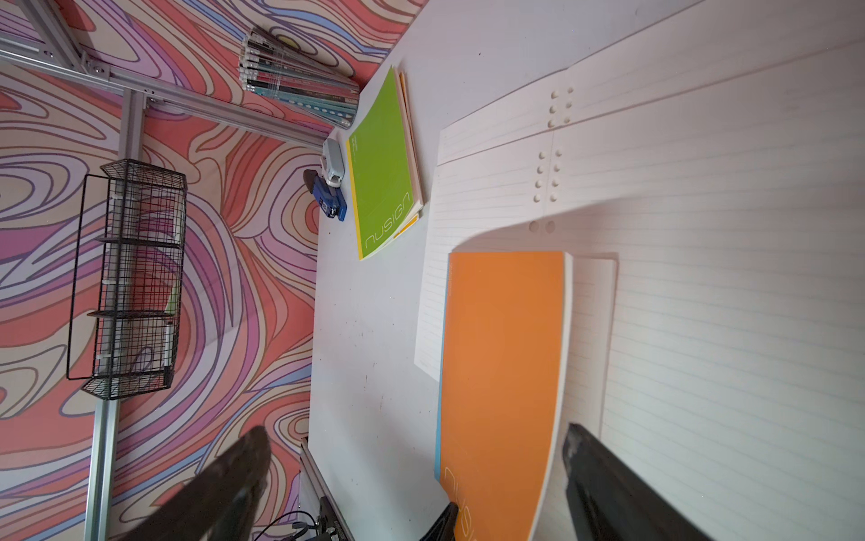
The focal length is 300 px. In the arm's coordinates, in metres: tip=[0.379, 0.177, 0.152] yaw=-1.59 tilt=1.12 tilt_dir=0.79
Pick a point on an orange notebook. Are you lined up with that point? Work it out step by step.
Orange notebook: at (509, 291)
Spot straight below the gripper: (626, 398)
Gap right in the image ≈ -0.071 m
Gap up in the image ≈ 0.064 m
Image right, in the arm's axes = (cos(yaw), sin(yaw)) = (cos(-1.59), sin(-1.59)) = (-0.019, -1.000)
Image up, in the arm's axes = (-sin(yaw), cos(yaw)) = (1.000, -0.019)
Move = gap right * image right + gap up * image up = -0.071 * (-0.019, -1.000) + 0.064 * (1.000, -0.019) = (0.065, 0.070) m
New position = tip + move = (0.379, 0.177) + (0.065, 0.070) = (0.444, 0.247) m
Distance to move = sqrt(0.065^2 + 0.070^2) = 0.096 m
Lined up (within 0.02 m)? 0.096 >= 0.02, so no
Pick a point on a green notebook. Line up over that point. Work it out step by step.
Green notebook: at (383, 164)
Spot straight below the gripper: (626, 398)
Gap right in the image ≈ -0.264 m
Gap up in the image ≈ 0.251 m
Image right, in the arm's axes = (cos(yaw), sin(yaw)) = (cos(-1.59), sin(-1.59)) = (-0.019, -1.000)
Image up, in the arm's axes = (-sin(yaw), cos(yaw)) = (1.000, -0.019)
Move = gap right * image right + gap up * image up = -0.264 * (-0.019, -1.000) + 0.251 * (1.000, -0.019) = (0.256, 0.259) m
New position = tip + move = (0.379, 0.177) + (0.256, 0.259) = (0.635, 0.436) m
Distance to move = sqrt(0.256^2 + 0.259^2) = 0.364 m
Lined up to begin with (within 0.02 m)? 0.364 >= 0.02, so no
